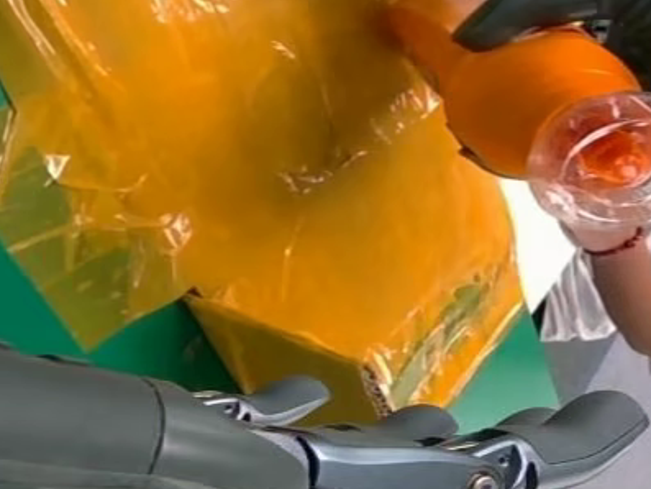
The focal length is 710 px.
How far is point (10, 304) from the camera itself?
0.31 meters

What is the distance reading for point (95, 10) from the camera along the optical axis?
346 mm

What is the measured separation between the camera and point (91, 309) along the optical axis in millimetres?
337

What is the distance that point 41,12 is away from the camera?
32.7 centimetres

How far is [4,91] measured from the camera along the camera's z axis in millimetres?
314

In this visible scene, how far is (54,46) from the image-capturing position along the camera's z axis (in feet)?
1.08

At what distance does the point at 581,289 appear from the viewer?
103.4 centimetres

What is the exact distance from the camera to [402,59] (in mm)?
532
